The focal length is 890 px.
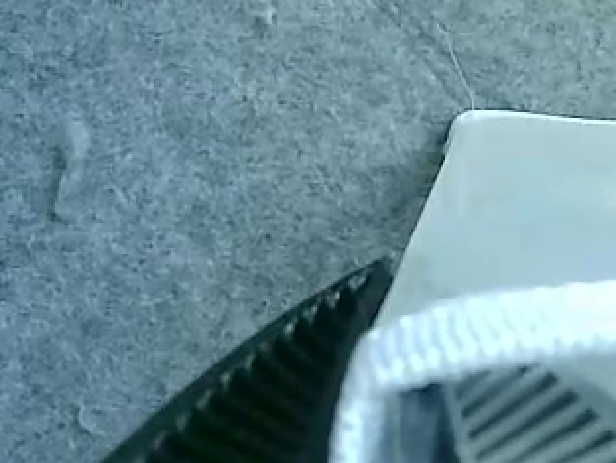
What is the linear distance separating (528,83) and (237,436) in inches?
8.12

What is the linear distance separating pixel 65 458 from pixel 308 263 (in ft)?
0.284

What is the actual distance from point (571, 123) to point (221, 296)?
12.1 cm

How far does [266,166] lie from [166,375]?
67mm

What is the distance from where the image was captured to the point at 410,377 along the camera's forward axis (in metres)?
0.100

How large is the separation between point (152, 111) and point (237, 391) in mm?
181

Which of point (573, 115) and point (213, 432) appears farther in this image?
point (573, 115)

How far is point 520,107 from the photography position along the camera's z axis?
0.277 metres

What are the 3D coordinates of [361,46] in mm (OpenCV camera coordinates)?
(16, -58, 277)

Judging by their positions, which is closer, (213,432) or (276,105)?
(213,432)

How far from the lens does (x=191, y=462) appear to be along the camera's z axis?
9.5 cm

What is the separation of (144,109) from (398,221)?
8.4 centimetres

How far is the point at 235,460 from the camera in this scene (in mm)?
96

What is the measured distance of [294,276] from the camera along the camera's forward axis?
0.273 meters

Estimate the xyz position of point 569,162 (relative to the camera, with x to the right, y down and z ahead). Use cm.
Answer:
(8.0, -2.1, 26.5)

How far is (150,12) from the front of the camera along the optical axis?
0.276 meters

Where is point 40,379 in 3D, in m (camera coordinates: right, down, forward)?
(-0.075, 0.041, 0.271)

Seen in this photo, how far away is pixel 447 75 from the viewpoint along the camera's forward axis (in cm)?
27.7

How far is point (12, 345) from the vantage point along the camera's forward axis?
0.890 ft

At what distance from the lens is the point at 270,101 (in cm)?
27.5
